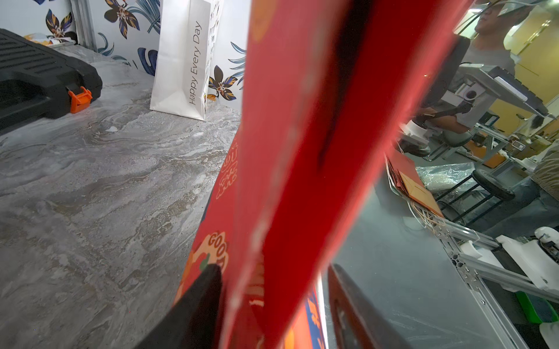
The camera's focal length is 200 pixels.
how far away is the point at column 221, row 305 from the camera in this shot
8.5 cm
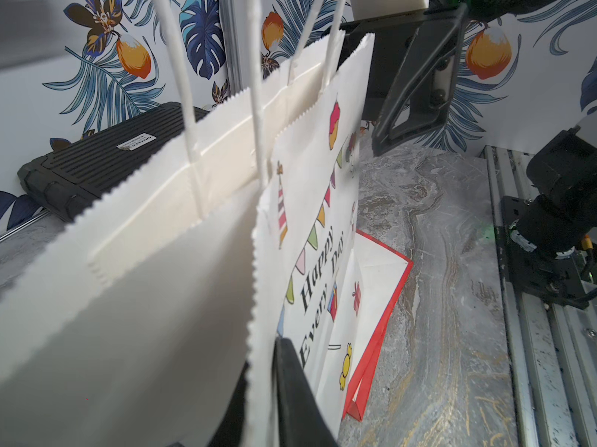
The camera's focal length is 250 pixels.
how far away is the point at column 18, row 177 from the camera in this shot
39.5 cm
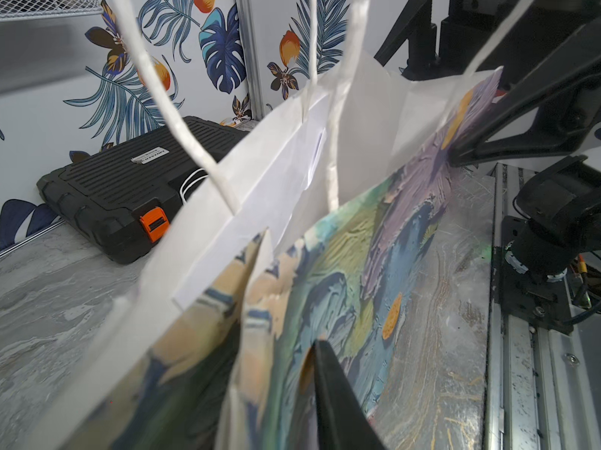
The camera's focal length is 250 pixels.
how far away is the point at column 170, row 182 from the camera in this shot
44.7 cm
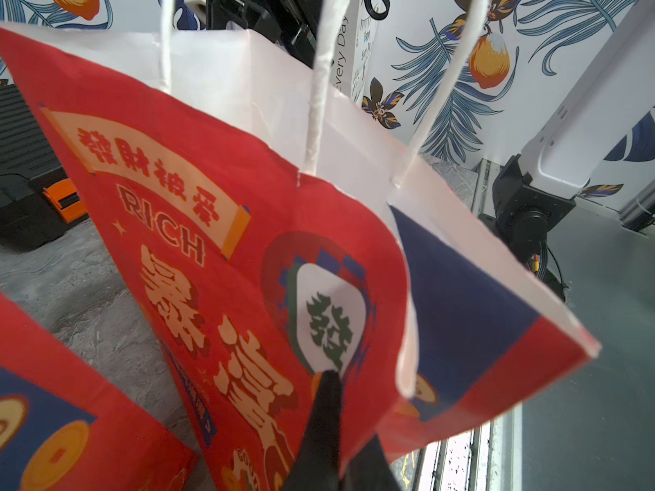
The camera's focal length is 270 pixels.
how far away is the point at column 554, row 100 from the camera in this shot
48.5 cm
